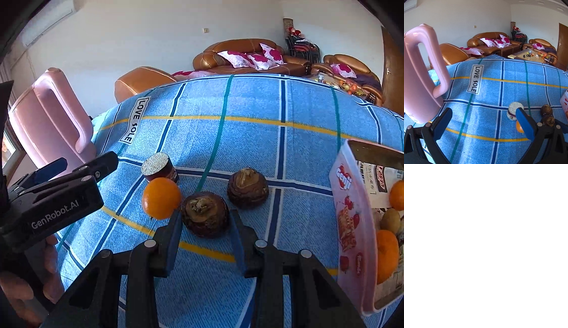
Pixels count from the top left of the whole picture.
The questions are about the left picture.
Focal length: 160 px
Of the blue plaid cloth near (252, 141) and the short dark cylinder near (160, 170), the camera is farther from the blue plaid cloth.
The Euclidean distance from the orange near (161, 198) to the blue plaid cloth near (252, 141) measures 12.0 cm.
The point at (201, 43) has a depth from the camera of 176.5 cm.
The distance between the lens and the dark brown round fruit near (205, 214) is 10.9 cm.
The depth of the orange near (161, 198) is 12.6 cm.
